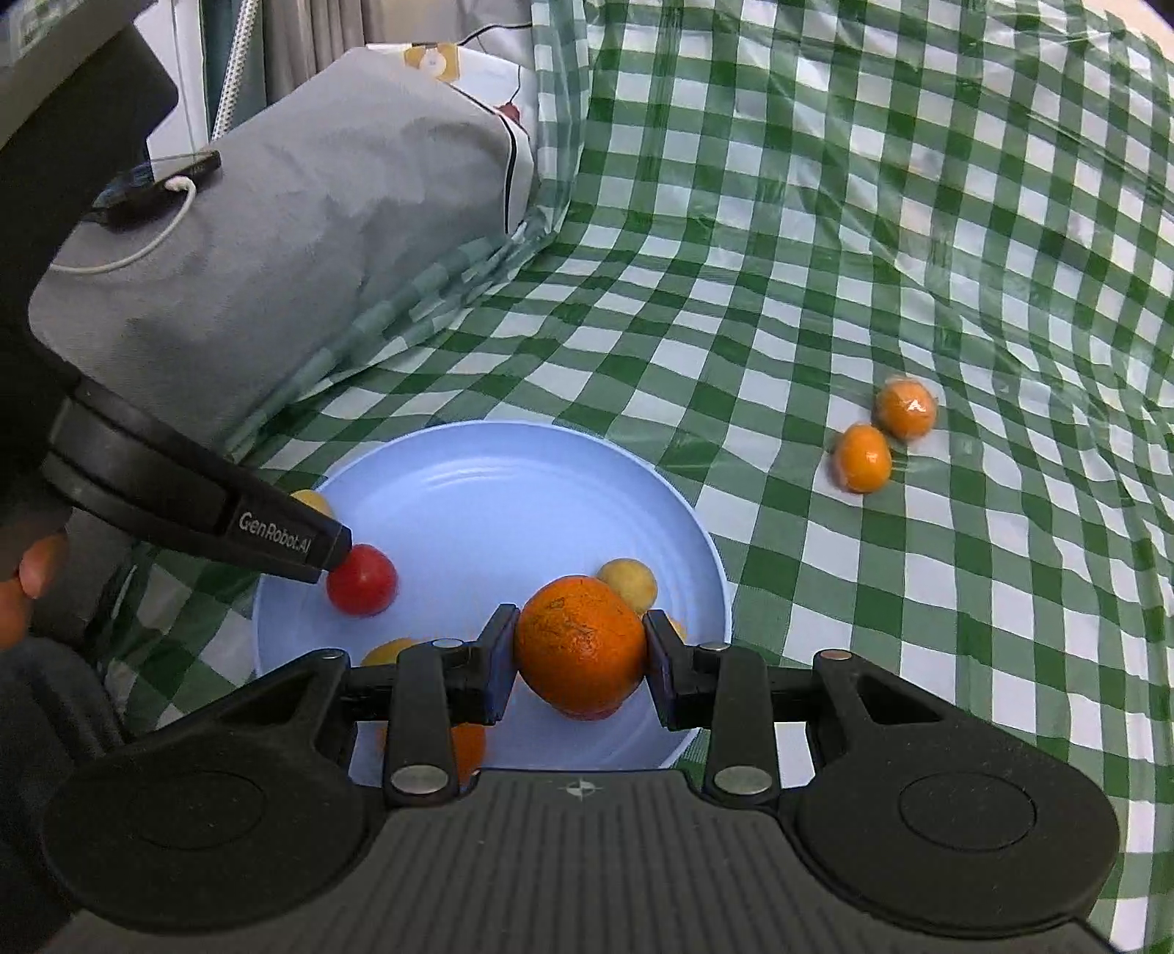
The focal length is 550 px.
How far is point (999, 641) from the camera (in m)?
0.219
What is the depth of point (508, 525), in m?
0.255
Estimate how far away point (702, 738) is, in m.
0.193
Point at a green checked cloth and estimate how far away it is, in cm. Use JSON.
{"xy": [789, 207], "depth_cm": 43.7}
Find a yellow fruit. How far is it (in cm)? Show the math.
Position in the image: (629, 577)
Edge pixels: (610, 561), (653, 601)
Size in pixels = √((653 - 610)² + (601 - 561)²) = 59 px
Real size ≈ 2.5 cm
Depth = focal length · real size / size in pixels = 550 · 2.5 / 59 = 23.3 cm
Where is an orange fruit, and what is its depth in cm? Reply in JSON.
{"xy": [580, 647], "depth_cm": 12.0}
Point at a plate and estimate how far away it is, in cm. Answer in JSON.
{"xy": [483, 511], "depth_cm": 25.9}
